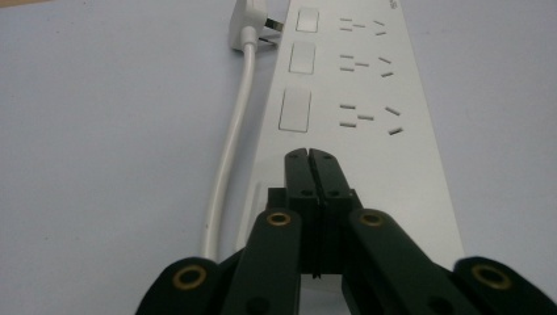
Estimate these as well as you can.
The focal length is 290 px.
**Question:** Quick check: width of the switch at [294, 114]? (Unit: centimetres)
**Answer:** That'd be about 1.3cm.

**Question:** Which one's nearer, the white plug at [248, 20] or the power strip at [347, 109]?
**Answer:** Pretty sure it's the power strip.

